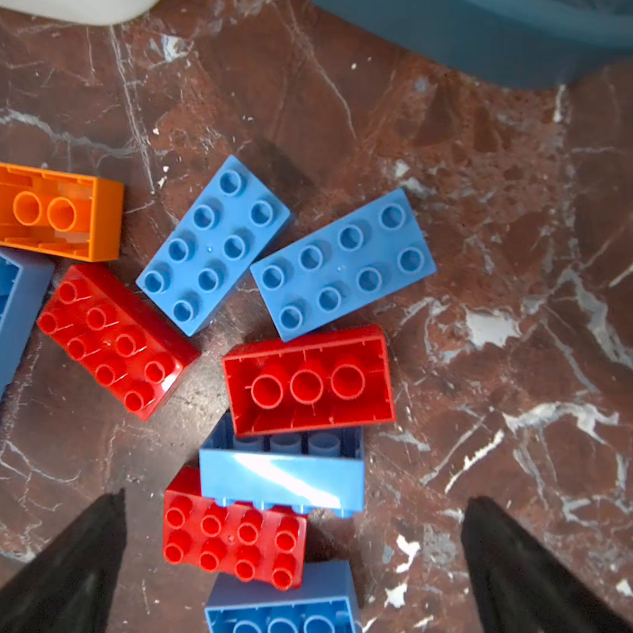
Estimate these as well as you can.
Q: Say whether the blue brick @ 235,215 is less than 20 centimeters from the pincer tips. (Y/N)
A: Y.
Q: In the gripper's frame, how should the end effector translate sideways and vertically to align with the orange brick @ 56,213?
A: Left 9.4 centimeters, up 4.2 centimeters.
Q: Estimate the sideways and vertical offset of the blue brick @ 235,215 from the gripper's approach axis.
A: Left 1.8 centimeters, up 4.4 centimeters.
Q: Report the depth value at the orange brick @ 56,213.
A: 16.2 centimeters.
